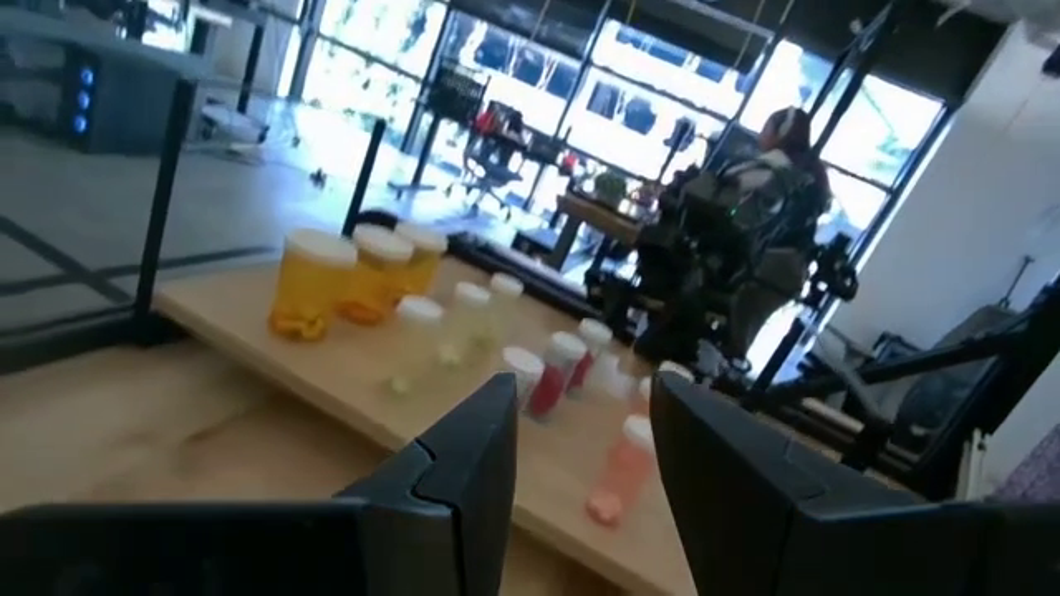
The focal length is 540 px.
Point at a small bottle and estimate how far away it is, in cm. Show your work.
Pixel: (616, 490)
Edges: (607, 462), (646, 481)
Apparent size = √((646 - 607)² + (481 - 462)²) = 43 px
True size ≈ 2.4 cm
Depth = focal length · true size / apparent size = 540 · 2.4 / 43 = 30.1 cm
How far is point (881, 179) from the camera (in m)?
2.558
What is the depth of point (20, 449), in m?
0.245
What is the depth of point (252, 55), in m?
2.579
